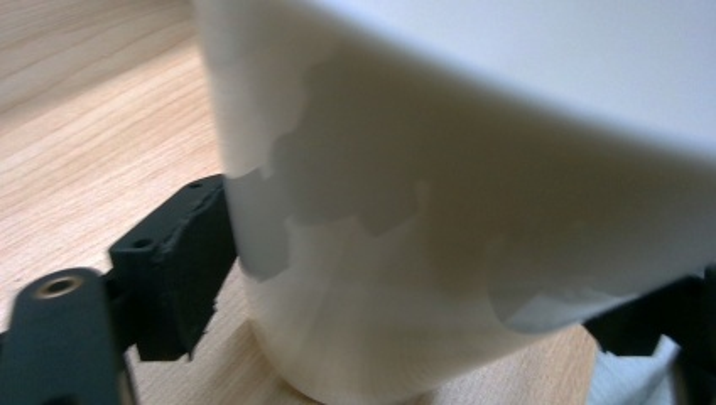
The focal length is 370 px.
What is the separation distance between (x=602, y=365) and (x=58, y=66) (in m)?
0.24

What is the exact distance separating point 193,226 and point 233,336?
0.05m

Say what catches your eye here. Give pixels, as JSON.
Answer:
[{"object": "cup", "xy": [473, 210]}]

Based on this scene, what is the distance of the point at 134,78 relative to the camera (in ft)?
0.53

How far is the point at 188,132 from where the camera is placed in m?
0.15

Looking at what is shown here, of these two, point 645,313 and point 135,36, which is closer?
point 645,313

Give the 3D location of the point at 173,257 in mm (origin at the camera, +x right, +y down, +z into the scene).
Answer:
(-33, 10, 64)

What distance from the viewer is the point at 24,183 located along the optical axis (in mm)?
122

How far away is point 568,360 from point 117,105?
19.5cm

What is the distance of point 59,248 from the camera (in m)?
0.11

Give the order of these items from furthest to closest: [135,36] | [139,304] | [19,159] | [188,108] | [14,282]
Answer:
1. [135,36]
2. [188,108]
3. [19,159]
4. [14,282]
5. [139,304]

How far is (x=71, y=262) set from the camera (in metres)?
0.11

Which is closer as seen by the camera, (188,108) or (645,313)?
(645,313)

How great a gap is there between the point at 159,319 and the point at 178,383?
0.141 ft

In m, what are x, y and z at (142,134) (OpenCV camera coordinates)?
(-0.085, -0.027, 0.143)

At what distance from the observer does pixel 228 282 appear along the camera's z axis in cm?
11.2

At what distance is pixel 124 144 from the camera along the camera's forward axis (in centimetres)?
13.9

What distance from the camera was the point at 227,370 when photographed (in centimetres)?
10.0
